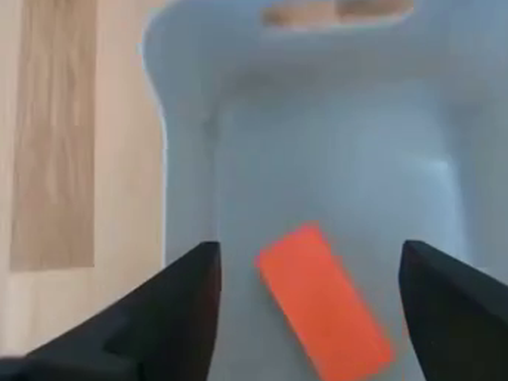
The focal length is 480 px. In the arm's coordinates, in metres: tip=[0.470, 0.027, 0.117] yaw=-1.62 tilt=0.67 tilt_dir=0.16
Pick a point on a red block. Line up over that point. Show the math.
Red block: pixel (327, 304)
Where the gripper would land: (325, 287)
Offset right in the picture ≈ 0.000 m
Offset up in the picture ≈ -0.006 m
Picture right, in the arm's axes = (cos(yaw), sin(yaw)) = (cos(-1.62), sin(-1.62)) = (-0.049, -0.999)
Picture up, in the arm's axes = (-sin(yaw), cos(yaw)) = (0.999, -0.049)
Move = offset right · picture right + offset up · picture up = 0.000 · (-0.049, -0.999) + (-0.006) · (0.999, -0.049) = (-0.006, 0.000) m
Target = tip + move = (0.470, 0.027) + (-0.006, 0.000) = (0.464, 0.027) m
Length of the move = √((-0.006)² + 0.000²) = 0.006 m
Lined up before moving (within 0.02 m)? 0.006 < 0.02, so yes
